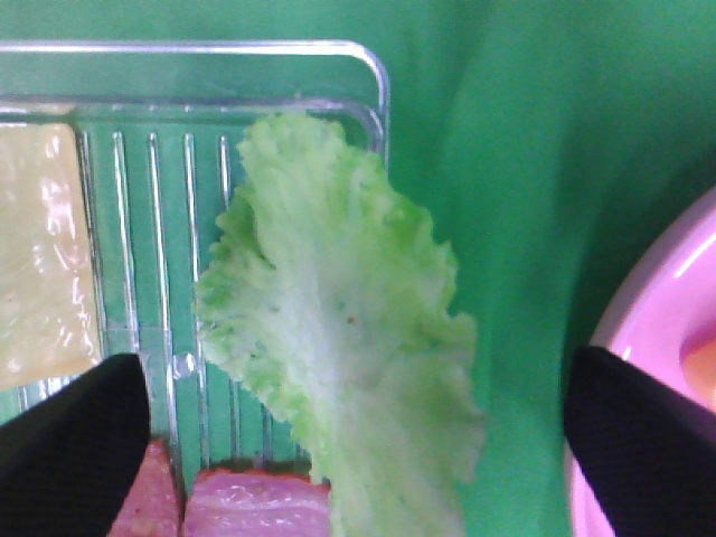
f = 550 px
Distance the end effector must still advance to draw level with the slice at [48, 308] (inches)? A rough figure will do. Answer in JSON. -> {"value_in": 2}
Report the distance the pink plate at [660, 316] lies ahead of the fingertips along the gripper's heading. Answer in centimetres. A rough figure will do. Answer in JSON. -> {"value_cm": 4}
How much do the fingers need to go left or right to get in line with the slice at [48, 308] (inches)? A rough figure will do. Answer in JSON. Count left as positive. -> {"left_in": 4}
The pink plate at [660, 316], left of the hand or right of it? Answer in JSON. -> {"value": "right"}
